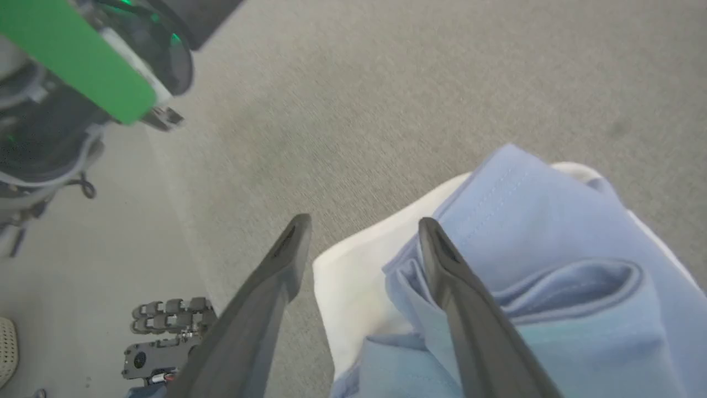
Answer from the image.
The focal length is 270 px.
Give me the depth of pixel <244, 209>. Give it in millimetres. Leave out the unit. 229
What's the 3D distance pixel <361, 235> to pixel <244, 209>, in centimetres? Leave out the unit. 10.7
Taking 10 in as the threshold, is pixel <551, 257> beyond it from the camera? no
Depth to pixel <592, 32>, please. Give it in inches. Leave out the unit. 8.2
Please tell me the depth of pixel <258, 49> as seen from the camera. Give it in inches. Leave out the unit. 11.9
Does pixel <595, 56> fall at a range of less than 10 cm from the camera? no
